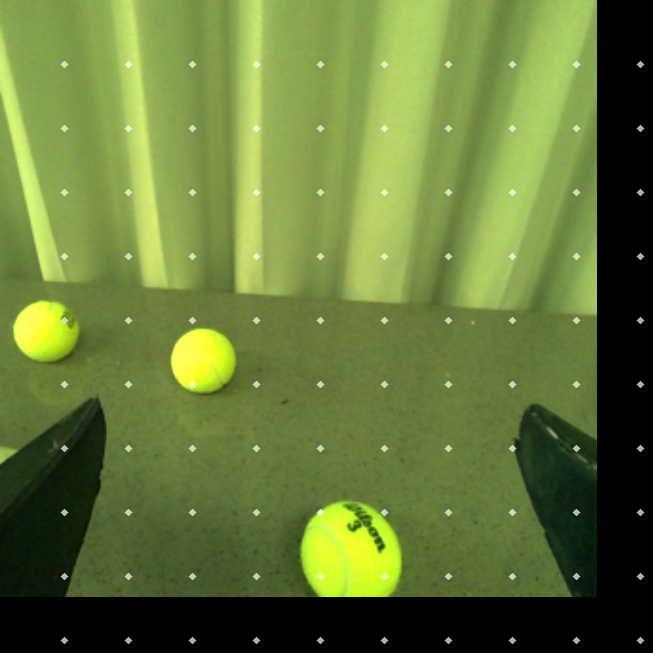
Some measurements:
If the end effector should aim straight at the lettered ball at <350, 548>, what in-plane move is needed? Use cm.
Pointing the fingers straight at the lettered ball at <350, 548> calls for a shift of 4.6 centimeters right and 21.6 centimeters down.

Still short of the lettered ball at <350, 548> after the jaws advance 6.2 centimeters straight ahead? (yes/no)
yes

